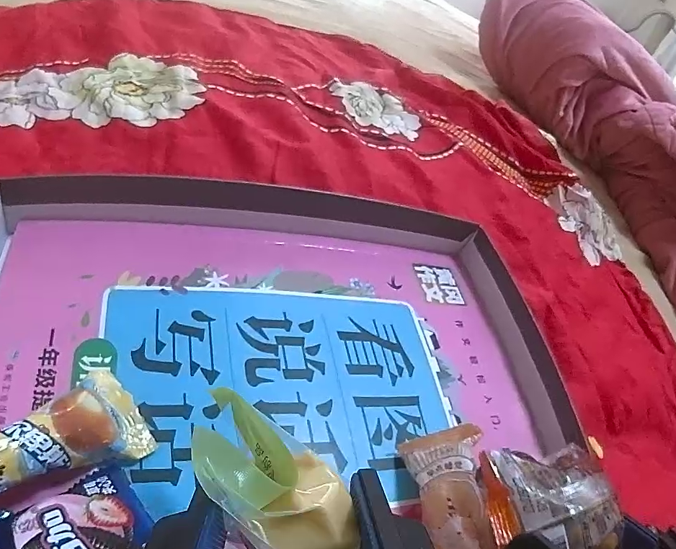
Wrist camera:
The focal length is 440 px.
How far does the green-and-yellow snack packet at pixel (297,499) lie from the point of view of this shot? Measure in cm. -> 9.4
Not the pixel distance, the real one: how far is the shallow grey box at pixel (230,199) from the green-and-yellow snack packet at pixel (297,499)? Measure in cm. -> 18.1
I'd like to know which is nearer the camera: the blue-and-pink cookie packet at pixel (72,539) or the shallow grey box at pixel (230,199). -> blue-and-pink cookie packet
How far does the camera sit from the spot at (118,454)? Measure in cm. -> 13.4
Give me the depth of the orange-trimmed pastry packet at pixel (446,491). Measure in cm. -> 15.9
